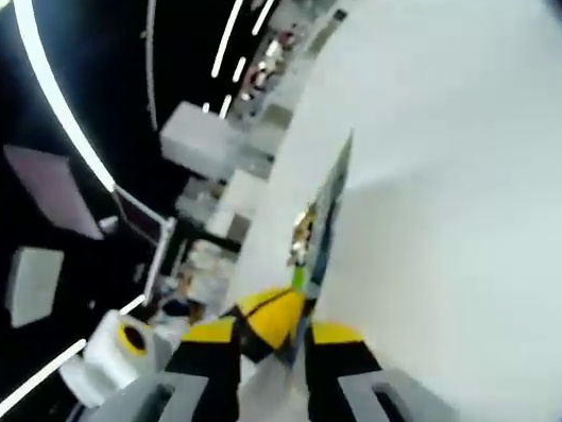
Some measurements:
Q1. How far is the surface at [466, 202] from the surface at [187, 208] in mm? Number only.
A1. 5524

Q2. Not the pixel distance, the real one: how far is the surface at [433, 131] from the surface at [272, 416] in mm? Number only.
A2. 206

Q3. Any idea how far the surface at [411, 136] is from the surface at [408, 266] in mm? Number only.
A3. 80

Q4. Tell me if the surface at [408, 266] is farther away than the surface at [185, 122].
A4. nope

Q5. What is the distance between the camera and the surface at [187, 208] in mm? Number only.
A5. 5088

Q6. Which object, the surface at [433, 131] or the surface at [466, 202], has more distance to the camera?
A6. surface at [433, 131]

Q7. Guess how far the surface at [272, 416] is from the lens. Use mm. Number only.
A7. 106

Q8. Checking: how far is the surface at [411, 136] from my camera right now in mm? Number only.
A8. 117

